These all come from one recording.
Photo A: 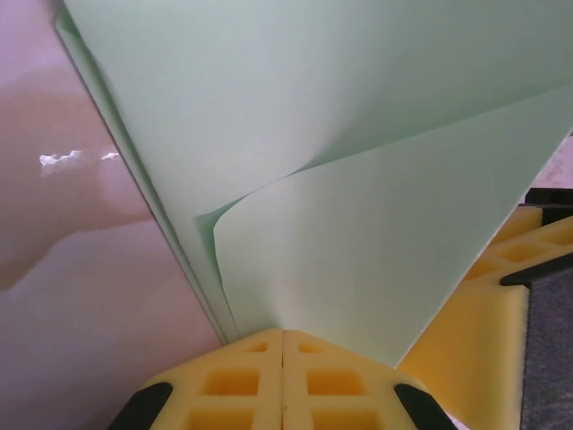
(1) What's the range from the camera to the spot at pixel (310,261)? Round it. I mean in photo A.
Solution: 3 inches
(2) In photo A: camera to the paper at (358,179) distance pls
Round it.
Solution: 3 inches
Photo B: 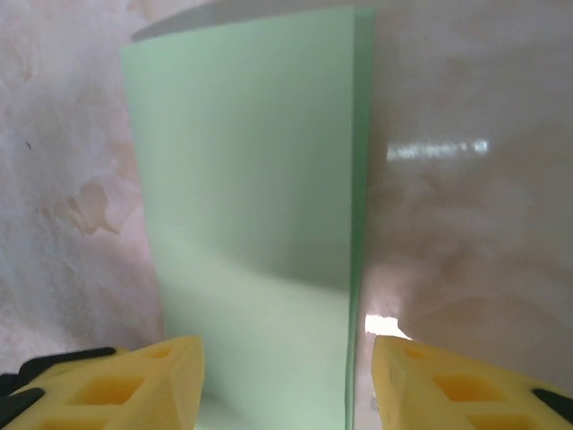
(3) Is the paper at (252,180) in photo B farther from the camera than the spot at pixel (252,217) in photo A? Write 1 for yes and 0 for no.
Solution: 1
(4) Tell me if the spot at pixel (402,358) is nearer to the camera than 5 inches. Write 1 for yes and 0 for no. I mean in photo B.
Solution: 1
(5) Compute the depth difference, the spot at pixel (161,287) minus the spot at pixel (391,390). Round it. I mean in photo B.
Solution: 3 inches
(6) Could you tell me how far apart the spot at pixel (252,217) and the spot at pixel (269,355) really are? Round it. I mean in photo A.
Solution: 1 inch
